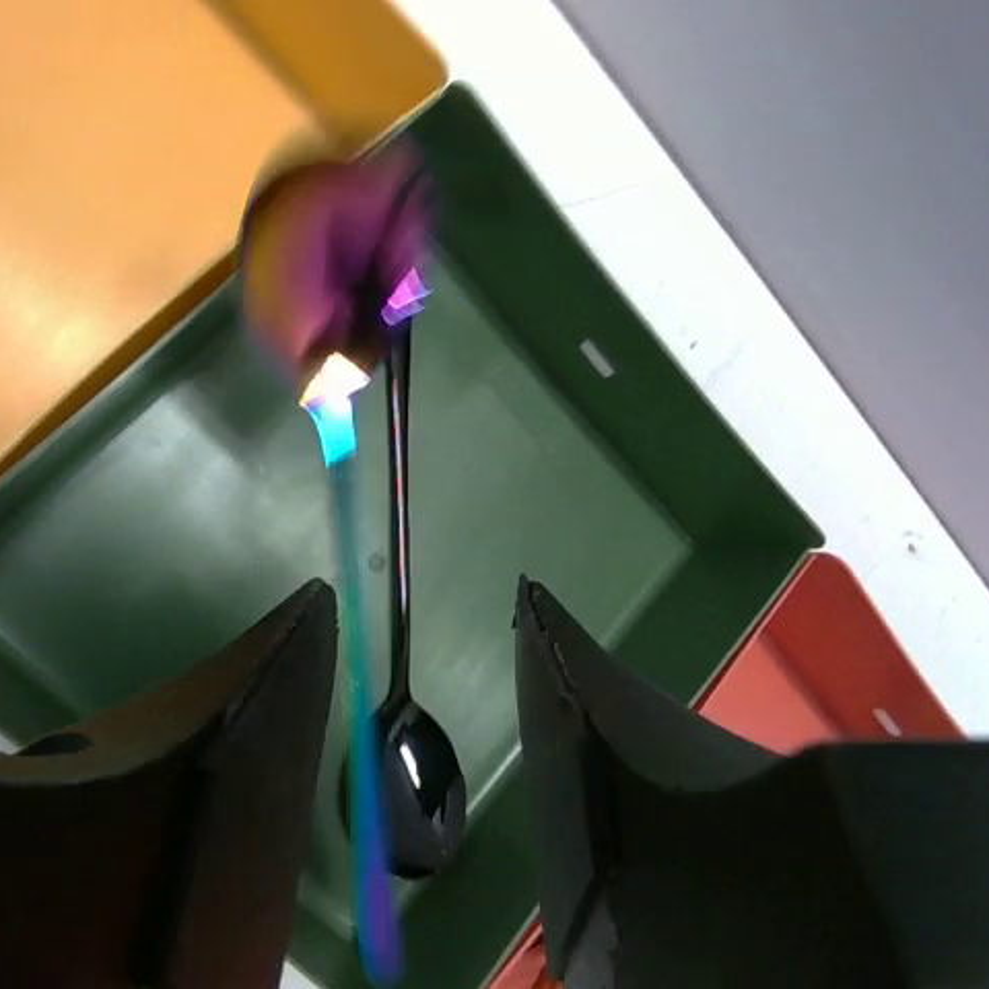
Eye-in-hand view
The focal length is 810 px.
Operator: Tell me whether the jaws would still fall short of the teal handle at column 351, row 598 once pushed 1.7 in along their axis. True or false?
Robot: true
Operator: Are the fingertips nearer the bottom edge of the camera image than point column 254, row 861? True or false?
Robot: false
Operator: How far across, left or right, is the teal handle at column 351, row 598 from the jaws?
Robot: 2.9 cm to the left
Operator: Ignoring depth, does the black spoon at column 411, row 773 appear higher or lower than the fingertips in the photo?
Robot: lower
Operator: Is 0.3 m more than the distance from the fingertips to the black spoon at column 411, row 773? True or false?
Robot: true
